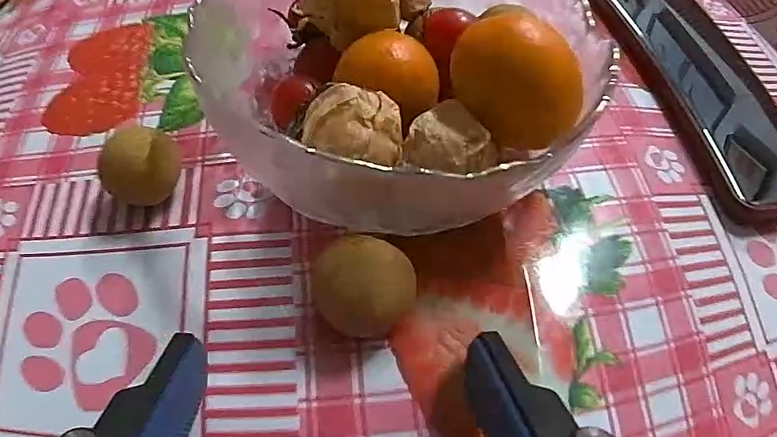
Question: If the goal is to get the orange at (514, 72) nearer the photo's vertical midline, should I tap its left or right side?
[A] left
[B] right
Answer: B

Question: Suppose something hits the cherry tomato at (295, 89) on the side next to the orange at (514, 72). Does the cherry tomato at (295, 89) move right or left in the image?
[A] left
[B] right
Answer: A

